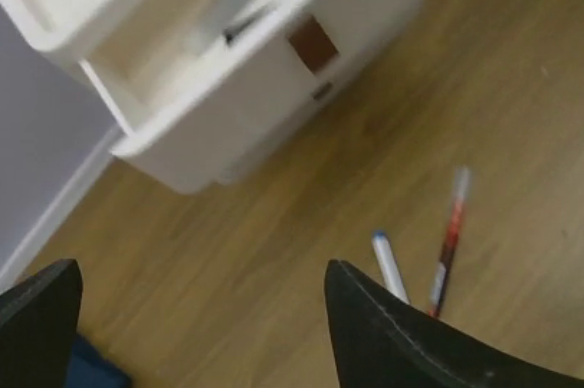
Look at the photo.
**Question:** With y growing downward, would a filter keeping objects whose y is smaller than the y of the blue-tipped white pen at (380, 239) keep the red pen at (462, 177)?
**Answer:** yes

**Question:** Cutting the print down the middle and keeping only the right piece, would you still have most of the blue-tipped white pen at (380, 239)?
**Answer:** yes

